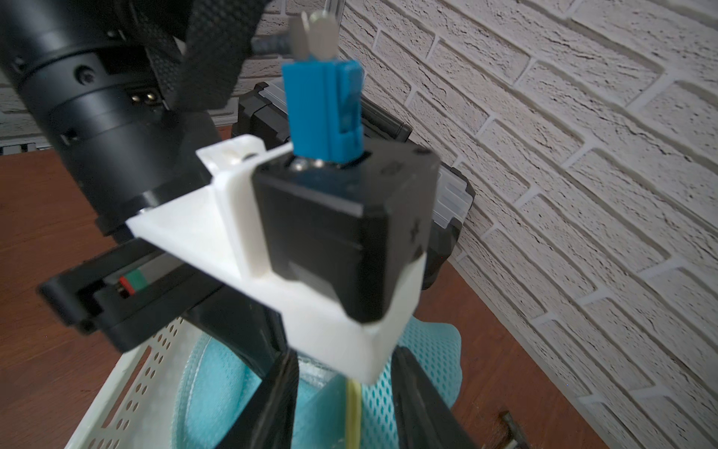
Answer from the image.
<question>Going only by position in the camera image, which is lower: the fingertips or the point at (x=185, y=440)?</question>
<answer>the point at (x=185, y=440)</answer>
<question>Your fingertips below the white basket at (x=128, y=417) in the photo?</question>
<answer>no</answer>
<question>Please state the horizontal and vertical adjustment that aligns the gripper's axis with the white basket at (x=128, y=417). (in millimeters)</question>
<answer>left: 227 and down: 200</answer>
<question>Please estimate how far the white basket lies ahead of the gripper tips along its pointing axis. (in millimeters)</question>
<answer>84</answer>
